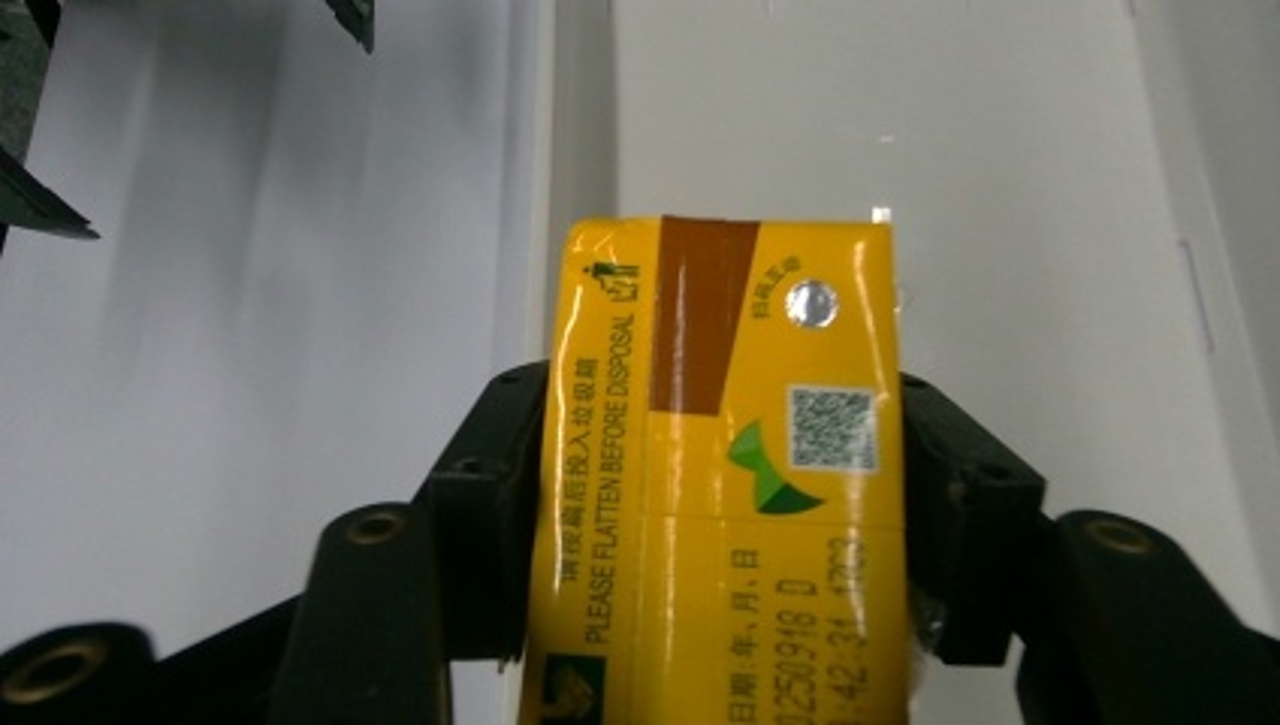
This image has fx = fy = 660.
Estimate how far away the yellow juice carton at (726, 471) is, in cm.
6.3
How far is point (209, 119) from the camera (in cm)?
21.5
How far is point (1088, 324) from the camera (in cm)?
19.2
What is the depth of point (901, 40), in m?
0.221
